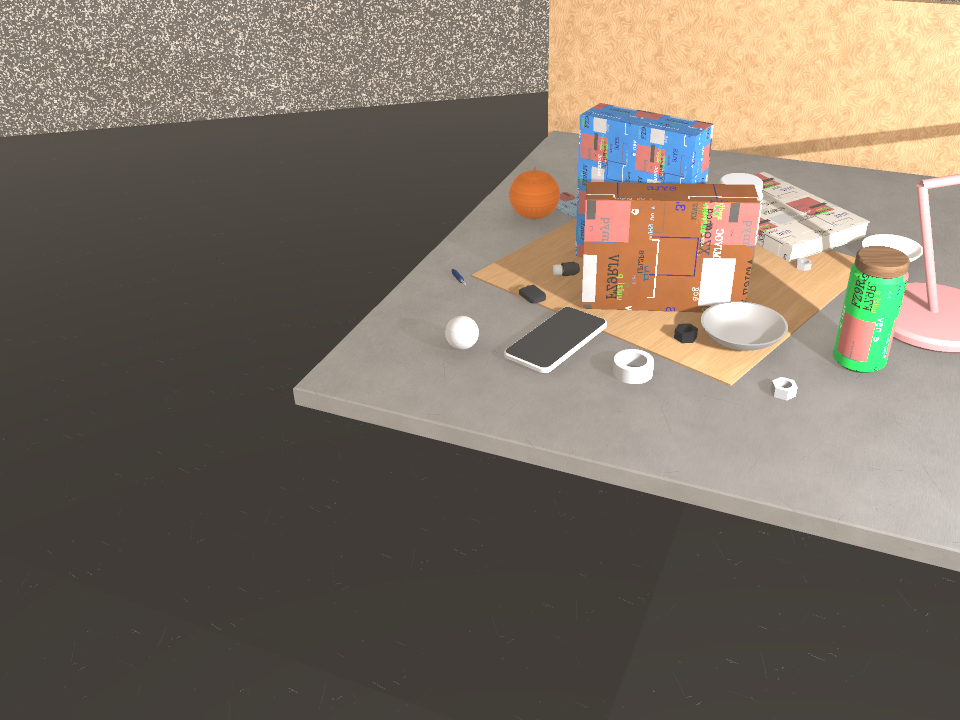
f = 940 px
Q1. Compute the depth of the plug near column 566, row 269 in camera coordinates. Answer in metres. A rough figure will do. Answer in JSON.
A1. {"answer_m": 1.3}

Q2. Am I right that point column 177, row 313 is closer to the camera than the ball near column 461, row 332, or not? Answer in JSON.
A2. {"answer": false}

Q3. Judge whether point column 955, row 309 lies more than 2 metres away from the camera. Answer in JSON.
A3. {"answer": false}

Q4. Let me know the depth of point column 366, row 350. Answer in metres. A rough figure will do. Answer in JSON.
A4. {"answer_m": 1.2}

